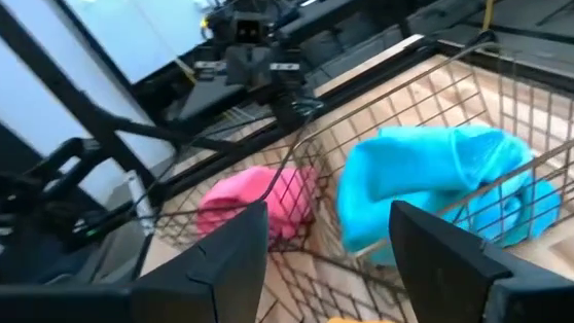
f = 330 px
How far is pixel (507, 20) from where the picture was taken?
Roughly 2737 millimetres
Ranking pixel (476, 137) and pixel (349, 15) by distance from the camera, which comes out farther?
Pixel (349, 15)
Does the gap between the lens and pixel (406, 191) exceed 460 millimetres?
No
distance camera pixel (11, 30)
Roughly 610 millimetres
Let me know whether pixel (94, 69) is farther from the camera than 1000 millimetres.
Yes
Checking: how far is pixel (51, 11) from my camera right now?
Roughly 3239 millimetres
